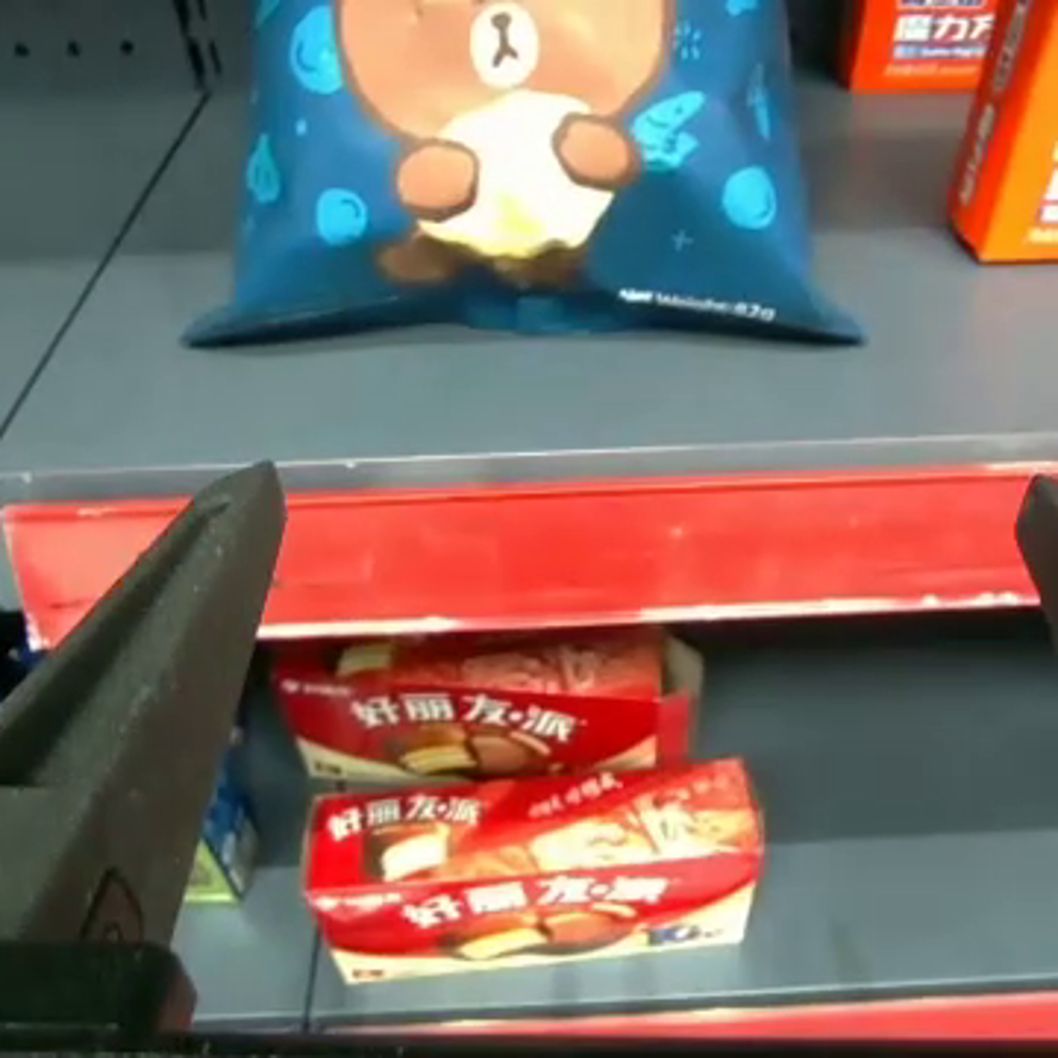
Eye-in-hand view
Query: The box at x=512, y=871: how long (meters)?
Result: 0.237 meters.
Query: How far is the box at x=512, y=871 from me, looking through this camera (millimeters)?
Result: 500 millimeters.
